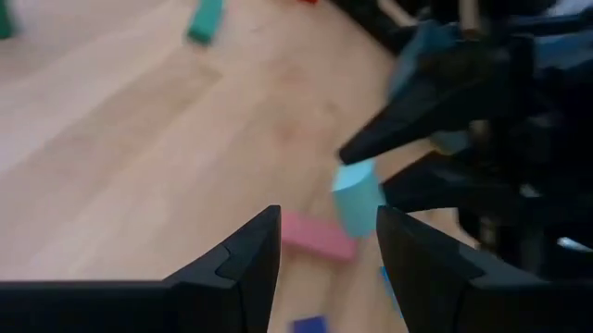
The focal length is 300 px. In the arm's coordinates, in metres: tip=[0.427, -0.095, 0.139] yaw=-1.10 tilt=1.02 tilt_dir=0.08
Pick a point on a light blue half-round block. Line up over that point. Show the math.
Light blue half-round block: pixel (359, 197)
Spot straight below the gripper: (209, 287)
Offset right in the image ≈ 0.026 m
Offset up in the image ≈ 0.020 m
Image right, in the arm's axes = (cos(yaw), sin(yaw)) = (cos(-1.10), sin(-1.10)) = (0.454, -0.891)
Image up, in the arm's axes = (-sin(yaw), cos(yaw)) = (0.891, 0.454)
Move = offset right · image right + offset up · image up = 0.026 · (0.454, -0.891) + 0.020 · (0.891, 0.454) = (0.030, -0.014) m
Goal = tip + move = (0.427, -0.095) + (0.030, -0.014) = (0.457, -0.109) m
Distance to move = √(0.030² + (-0.014)²) = 0.033 m
Already lined up (within 0.02 m)? 0.033 ≥ 0.02, so no
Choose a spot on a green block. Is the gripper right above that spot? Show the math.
Green block: pixel (205, 24)
Spot straight below the gripper: (209, 287)
Offset right in the image ≈ -0.051 m
Offset up in the image ≈ 0.247 m
Image right, in the arm's axes = (cos(yaw), sin(yaw)) = (cos(-1.10), sin(-1.10)) = (0.454, -0.891)
Image up, in the arm's axes = (-sin(yaw), cos(yaw)) = (0.891, 0.454)
Move = offset right · image right + offset up · image up = -0.051 · (0.454, -0.891) + 0.247 · (0.891, 0.454) = (0.197, 0.158) m
Goal = tip + move = (0.427, -0.095) + (0.197, 0.158) = (0.624, 0.063) m
Distance to move = √(0.197² + 0.158²) = 0.253 m
Lined up (within 0.02 m)? 0.253 ≥ 0.02, so no
